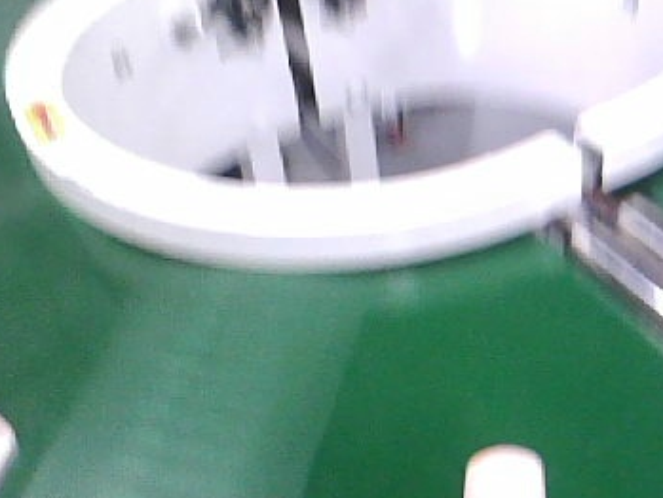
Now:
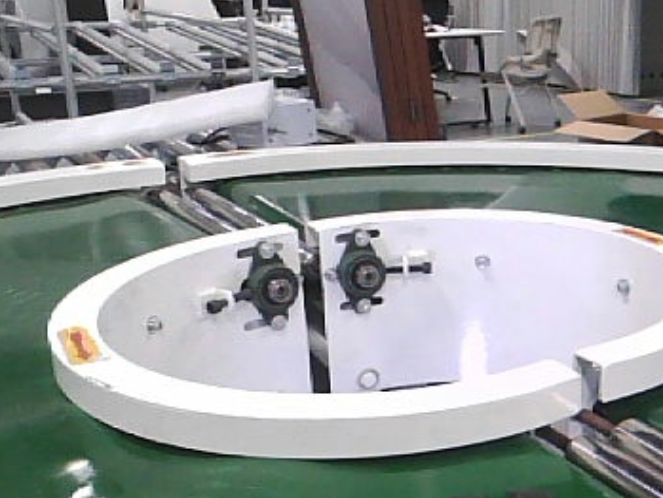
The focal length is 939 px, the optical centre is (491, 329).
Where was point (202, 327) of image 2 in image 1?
[174, 64]
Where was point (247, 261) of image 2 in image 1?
out of view
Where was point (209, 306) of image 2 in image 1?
[179, 35]
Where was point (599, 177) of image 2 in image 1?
out of view
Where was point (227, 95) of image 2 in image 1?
out of view
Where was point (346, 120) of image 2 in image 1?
out of view
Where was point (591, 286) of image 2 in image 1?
out of view
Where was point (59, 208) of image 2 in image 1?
out of view
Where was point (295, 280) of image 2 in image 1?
out of view
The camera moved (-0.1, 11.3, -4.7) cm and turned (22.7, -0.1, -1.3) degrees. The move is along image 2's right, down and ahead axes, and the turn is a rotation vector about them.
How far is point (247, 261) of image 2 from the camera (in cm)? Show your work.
Match in image 1: out of view, so can't triangulate
Depth ≈ 108.6 cm
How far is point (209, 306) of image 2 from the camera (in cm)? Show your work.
Match in image 1: (179, 35)
Lens distortion: small
Without the rotation = (179, 35) rotated by (-22.7, 0.1, 1.3) degrees = (196, 410)
Parallax in y = 410 − 306 = 104 px
Pixels from centre = 410 − 329 = 81 px
Depth = (focal length × move down − pixels from centre × move ahead) / parallax = (939 × 11.3 − 81 × (-4.7)) / 104 = (10610.7 − (-380.7)) / 104 = 10991.4 / 104 = 105.7 cm
